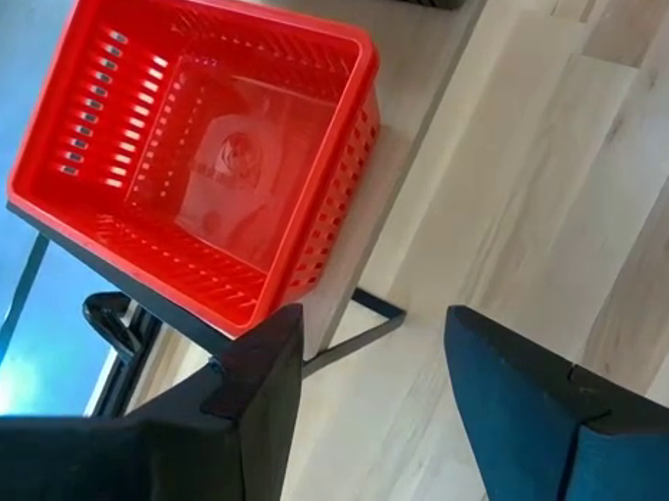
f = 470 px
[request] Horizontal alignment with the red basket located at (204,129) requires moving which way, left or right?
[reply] left
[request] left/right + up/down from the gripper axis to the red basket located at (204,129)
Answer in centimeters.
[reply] left by 8.4, up by 2.9
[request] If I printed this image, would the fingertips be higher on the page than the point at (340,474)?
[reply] yes
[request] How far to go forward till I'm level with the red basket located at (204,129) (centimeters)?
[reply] 15.9
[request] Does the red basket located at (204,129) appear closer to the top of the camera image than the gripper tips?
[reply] yes
